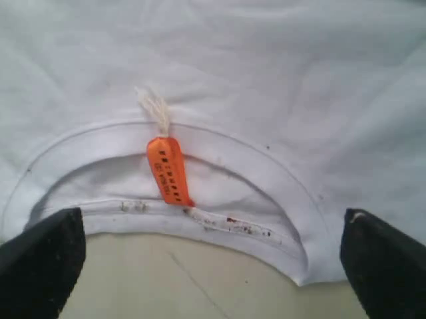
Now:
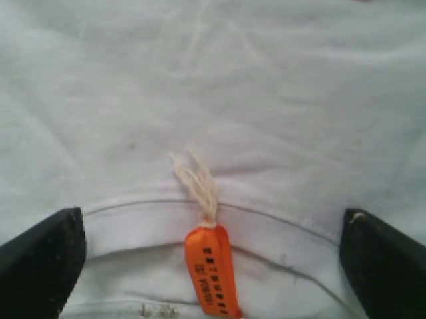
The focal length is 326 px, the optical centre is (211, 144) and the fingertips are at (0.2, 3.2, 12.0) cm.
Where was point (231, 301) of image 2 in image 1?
[183, 191]
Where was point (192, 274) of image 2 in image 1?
[153, 171]
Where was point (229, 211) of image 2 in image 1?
[180, 129]
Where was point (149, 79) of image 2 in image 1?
[117, 33]
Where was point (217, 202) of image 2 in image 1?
[170, 121]
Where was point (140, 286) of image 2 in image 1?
[119, 188]
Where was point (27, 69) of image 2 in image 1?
[25, 26]
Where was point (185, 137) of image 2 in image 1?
[145, 76]
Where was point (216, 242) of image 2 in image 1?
[169, 147]
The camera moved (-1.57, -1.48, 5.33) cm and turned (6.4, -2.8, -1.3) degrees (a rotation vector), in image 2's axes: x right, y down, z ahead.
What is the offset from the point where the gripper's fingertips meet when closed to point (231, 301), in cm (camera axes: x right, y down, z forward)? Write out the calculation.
Match in image 1: (183, 191)
Lens distortion: small
With the camera's turn undone = (183, 191) rotated by (-6.4, 2.8, 1.3) degrees = (197, 228)
Parallax in y = 228 - 301 = -73 px
Pixels from centre = 228 - 144 = 84 px
Depth = (focal length × move down - pixels from centre × move ahead) / parallax = (326 × (-1.48) - 84 × 5.33) / (-73) = (-482.48 - 447.72) / (-73) = -930.2 / (-73) = 12.7 cm
Right of the camera = (x - centre x) × depth / focal length = (231 - 211) × 12.7 / 326 = 0.8 cm
Down from the camera = (y - centre y) × depth / focal length = (301 - 144) × 12.7 / 326 = 6.1 cm
Offset = (right, down, depth) - fingertips = (0.8, 6.1, 12.7) - (0.2, 3.2, 12.0) = (0.6, 2.9, 0.7) cm
If I closed now, would that point be between the fingertips? no
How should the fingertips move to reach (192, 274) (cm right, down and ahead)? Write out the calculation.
Match in image 1: (153, 171)
Lens distortion: small
With the camera's turn undone = (153, 171) rotated by (-6.4, 2.8, 1.3) degrees = (168, 207)
Parallax in y = 207 - 274 = -67 px
Pixels from centre = 207 - 144 = 63 px
Depth = (focal length × move down - pixels from centre × move ahead) / parallax = (326 × (-1.48) - 63 × 5.33) / (-67) = (-482.48 - 335.79) / (-67) = -818.27 / (-67) = 12.2 cm
Right of the camera = (x - centre x) × depth / focal length = (192 - 211) × 12.2 / 326 = -0.7 cm
Down from the camera = (y - centre y) × depth / focal length = (274 - 144) × 12.2 / 326 = 4.9 cm
Offset = (right, down, depth) - fingertips = (-0.7, 4.9, 12.2) - (0.2, 3.2, 12.0) = (-0.9, 1.7, 0.2) cm
If I closed now, would that point be between the fingertips? maybe
